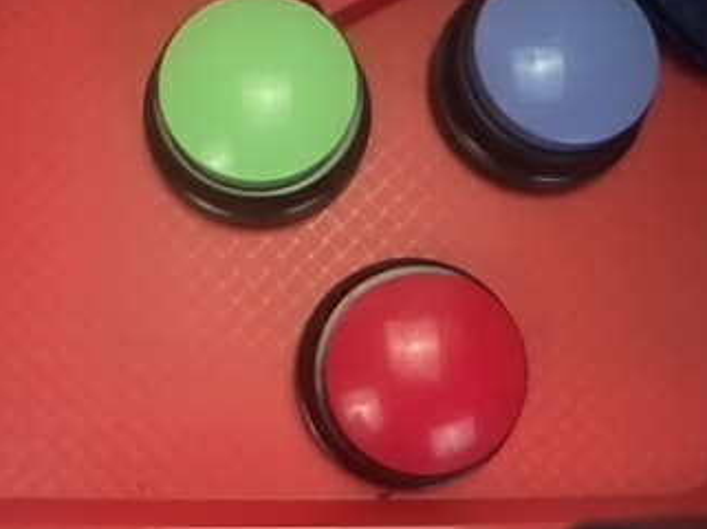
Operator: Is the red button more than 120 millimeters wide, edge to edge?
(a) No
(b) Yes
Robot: (a) No
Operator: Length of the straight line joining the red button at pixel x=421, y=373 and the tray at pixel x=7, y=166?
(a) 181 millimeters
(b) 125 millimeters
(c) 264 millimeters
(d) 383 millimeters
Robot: (a) 181 millimeters
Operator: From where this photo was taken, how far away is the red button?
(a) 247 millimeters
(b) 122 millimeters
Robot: (a) 247 millimeters
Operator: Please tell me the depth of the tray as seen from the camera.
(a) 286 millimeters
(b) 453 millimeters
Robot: (a) 286 millimeters
